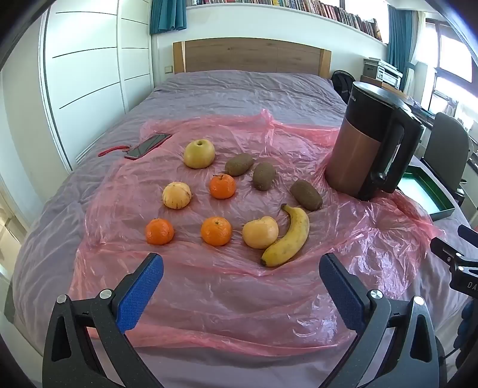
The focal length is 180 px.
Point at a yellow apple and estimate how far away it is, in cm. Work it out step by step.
Location: (199, 154)
Opposite edges: (182, 155), (215, 152)
Size in the image = √((215 − 182)² + (155 − 152)²) = 33 px
Actual size ≈ 7.5 cm
Depth = focal length × actual size ÷ size in the image = 180 × 7.5 ÷ 33 = 40.9 cm
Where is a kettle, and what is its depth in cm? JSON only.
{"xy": [366, 143], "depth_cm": 26.3}
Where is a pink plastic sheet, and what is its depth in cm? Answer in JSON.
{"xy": [227, 286], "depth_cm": 20.3}
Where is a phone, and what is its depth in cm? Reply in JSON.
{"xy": [148, 145], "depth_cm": 50.2}
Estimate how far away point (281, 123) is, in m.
0.56
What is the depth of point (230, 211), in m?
0.31
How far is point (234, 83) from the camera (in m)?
1.16
